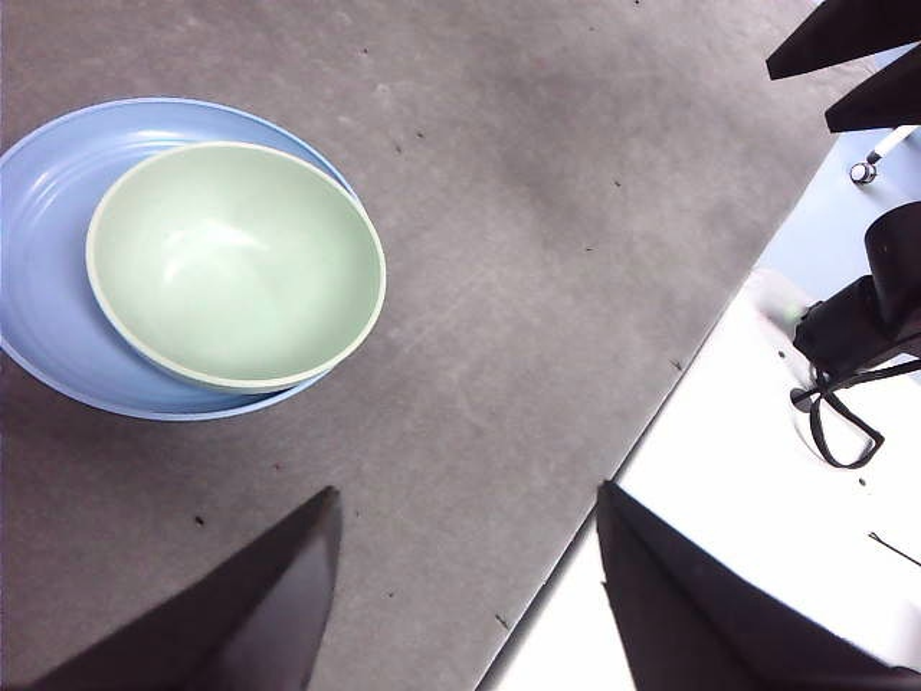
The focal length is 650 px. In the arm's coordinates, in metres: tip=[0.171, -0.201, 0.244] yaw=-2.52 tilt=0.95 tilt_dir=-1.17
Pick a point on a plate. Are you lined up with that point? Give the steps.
Plate: at (59, 172)
Going straight down, the gripper lands at: (333, 658)
Gap right in the image ≈ -0.166 m
Gap up in the image ≈ 0.210 m
Image right, in the arm's axes = (cos(yaw), sin(yaw)) = (cos(-2.52), sin(-2.52)) = (-0.813, -0.582)
Image up, in the arm's axes = (-sin(yaw), cos(yaw)) = (0.582, -0.813)
Move = gap right × image right + gap up × image up = -0.166 × (-0.813, -0.582) + 0.210 × (0.582, -0.813) = (0.257, -0.074) m
New position = tip + move = (0.171, -0.201) + (0.257, -0.074) = (0.428, -0.275) m
Length of the move = √(0.257² + (-0.074)²) = 0.267 m
Lined up (within 0.02 m)? 0.267 ≥ 0.02, so no
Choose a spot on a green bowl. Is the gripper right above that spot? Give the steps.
Green bowl: at (235, 265)
Going straight down, the gripper lands at: (333, 658)
Gap right in the image ≈ -0.079 m
Gap up in the image ≈ 0.196 m
Image right, in the arm's axes = (cos(yaw), sin(yaw)) = (cos(-2.52), sin(-2.52)) = (-0.813, -0.582)
Image up, in the arm's axes = (-sin(yaw), cos(yaw)) = (0.582, -0.813)
Move = gap right × image right + gap up × image up = -0.079 × (-0.813, -0.582) + 0.196 × (0.582, -0.813) = (0.178, -0.113) m
New position = tip + move = (0.171, -0.201) + (0.178, -0.113) = (0.349, -0.314) m
Length of the move = √(0.178² + (-0.113)²) = 0.211 m
Lined up (within 0.02 m)? 0.211 ≥ 0.02, so no
